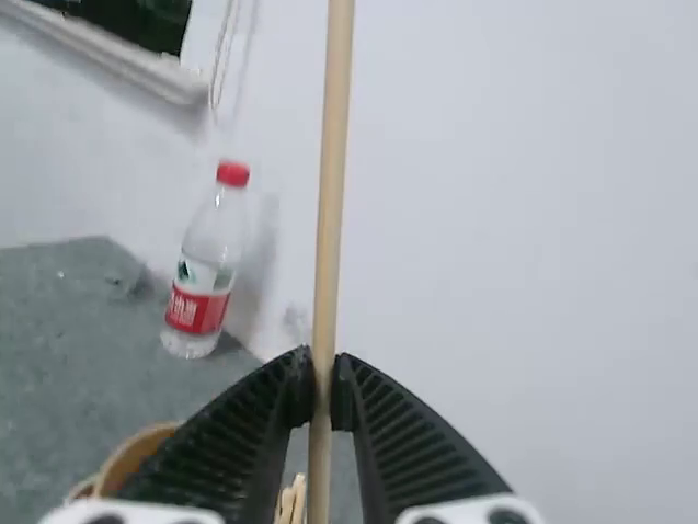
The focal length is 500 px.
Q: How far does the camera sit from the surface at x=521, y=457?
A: 44.8 centimetres
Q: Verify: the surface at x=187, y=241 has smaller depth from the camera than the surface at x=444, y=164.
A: no
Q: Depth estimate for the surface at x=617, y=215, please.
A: 37.9 centimetres
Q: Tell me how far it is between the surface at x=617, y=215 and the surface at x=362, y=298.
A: 23.8 centimetres
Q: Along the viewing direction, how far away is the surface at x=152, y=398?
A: 48.2 centimetres
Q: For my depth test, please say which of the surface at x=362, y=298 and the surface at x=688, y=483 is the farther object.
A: the surface at x=362, y=298
